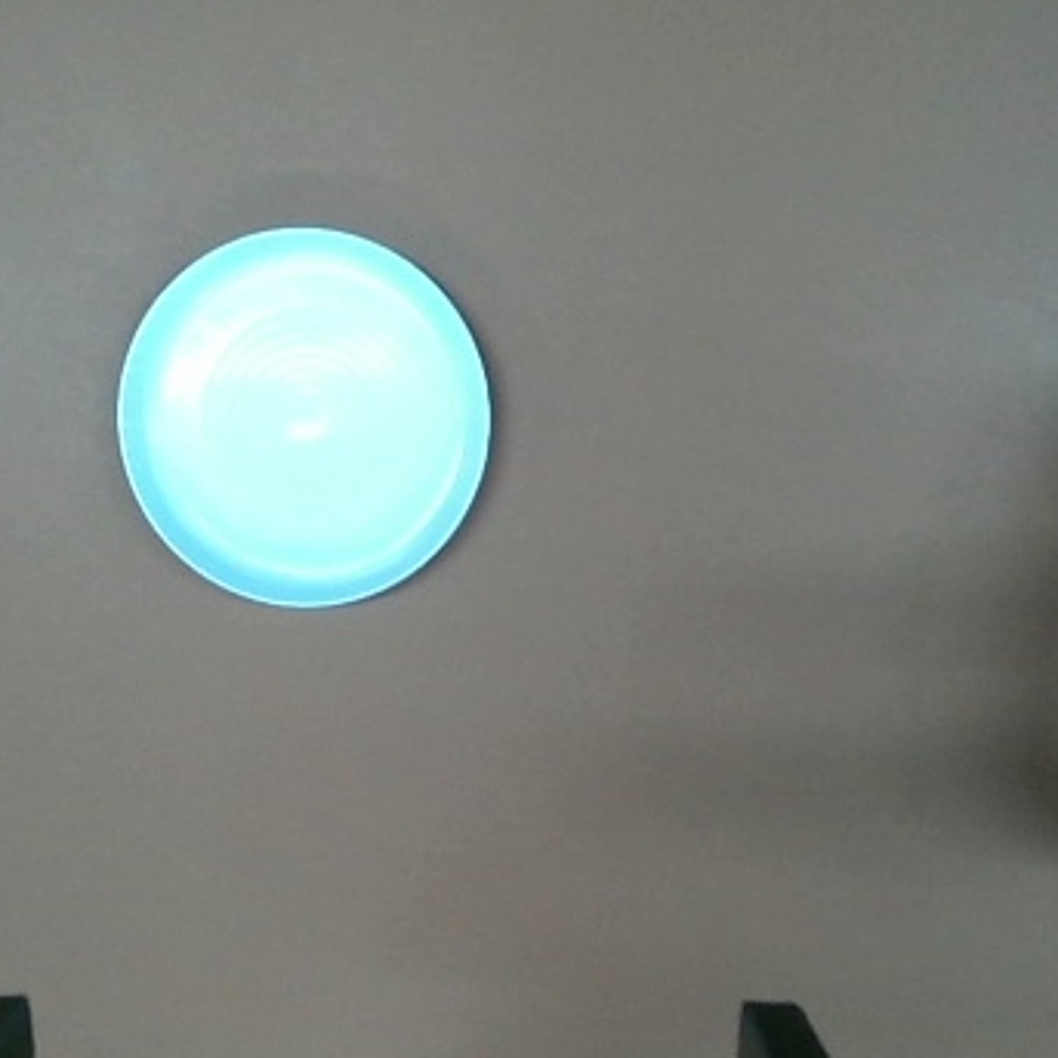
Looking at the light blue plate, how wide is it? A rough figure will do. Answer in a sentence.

The width of the light blue plate is 18 cm.

